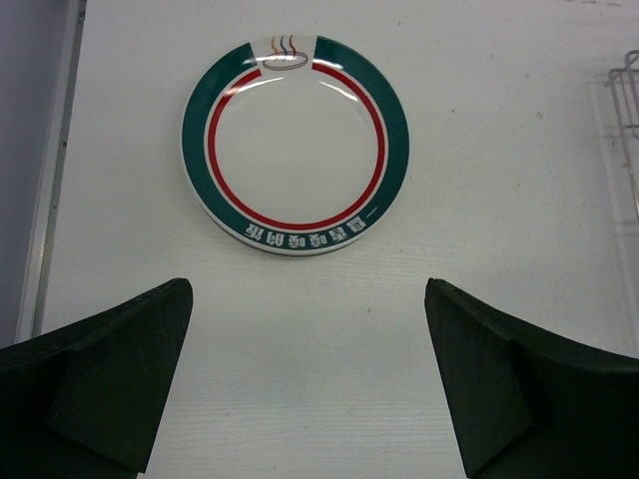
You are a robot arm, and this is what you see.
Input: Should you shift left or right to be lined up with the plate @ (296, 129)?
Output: Left
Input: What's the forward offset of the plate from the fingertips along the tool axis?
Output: Approximately 23.1 cm
